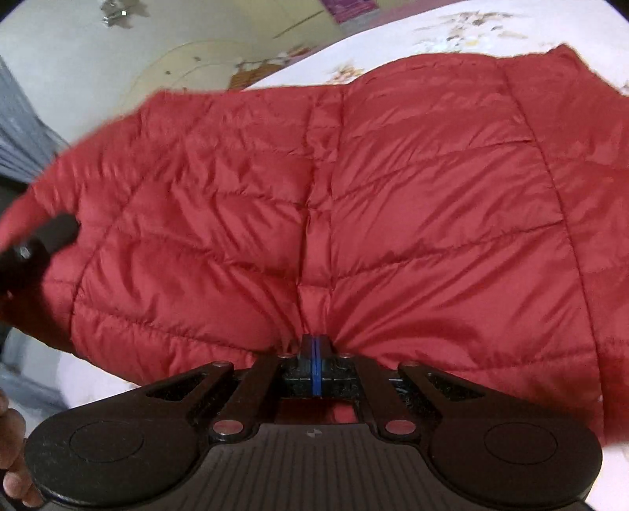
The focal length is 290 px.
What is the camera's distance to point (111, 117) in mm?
1079

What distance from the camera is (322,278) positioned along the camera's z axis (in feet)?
0.628

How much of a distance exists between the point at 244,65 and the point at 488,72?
2.111m

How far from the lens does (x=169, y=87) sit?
4.271 ft

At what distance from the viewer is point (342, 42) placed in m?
0.465

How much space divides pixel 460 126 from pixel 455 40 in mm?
236

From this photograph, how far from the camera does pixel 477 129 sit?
0.495 feet

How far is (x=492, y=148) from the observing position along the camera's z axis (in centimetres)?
13.9

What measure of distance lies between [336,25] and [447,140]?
2.605 metres

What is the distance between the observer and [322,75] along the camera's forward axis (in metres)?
0.409

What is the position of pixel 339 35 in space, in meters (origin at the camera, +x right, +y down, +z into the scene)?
(0.202, -2.038, 1.913)

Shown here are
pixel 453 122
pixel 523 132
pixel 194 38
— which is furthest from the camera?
pixel 194 38

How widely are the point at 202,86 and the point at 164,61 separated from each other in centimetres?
32.1

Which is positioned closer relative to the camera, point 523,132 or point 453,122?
point 523,132

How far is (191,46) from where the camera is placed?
1.384 metres

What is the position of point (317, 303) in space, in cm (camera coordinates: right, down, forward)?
(0.1, 2.0, 18.4)

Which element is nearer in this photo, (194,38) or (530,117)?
(530,117)
